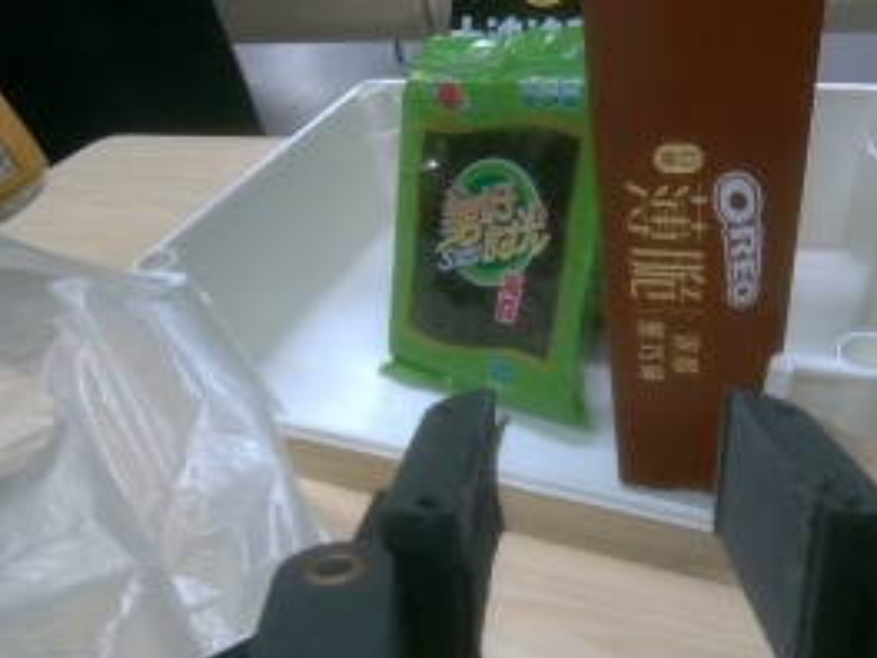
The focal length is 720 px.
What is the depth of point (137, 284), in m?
0.226
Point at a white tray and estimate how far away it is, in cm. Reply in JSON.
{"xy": [284, 250], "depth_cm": 36.7}
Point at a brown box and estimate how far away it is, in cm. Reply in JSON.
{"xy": [702, 68], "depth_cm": 16.5}
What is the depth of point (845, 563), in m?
0.072
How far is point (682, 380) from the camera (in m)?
0.231
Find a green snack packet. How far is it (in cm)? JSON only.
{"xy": [499, 204], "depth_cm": 29.3}
